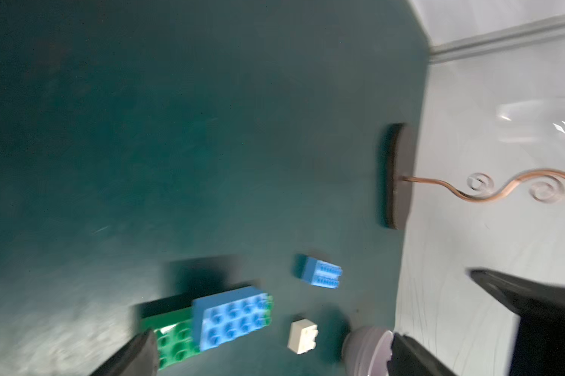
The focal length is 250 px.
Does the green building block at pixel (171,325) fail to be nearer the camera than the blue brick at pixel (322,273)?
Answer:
no
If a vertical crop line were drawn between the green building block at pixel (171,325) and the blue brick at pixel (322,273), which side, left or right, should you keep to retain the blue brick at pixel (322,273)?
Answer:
right
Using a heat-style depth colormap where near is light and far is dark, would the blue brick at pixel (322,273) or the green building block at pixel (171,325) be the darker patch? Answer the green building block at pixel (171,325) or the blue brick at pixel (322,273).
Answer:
the blue brick
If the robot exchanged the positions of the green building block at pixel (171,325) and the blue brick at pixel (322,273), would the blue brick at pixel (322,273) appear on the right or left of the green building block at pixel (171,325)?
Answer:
left
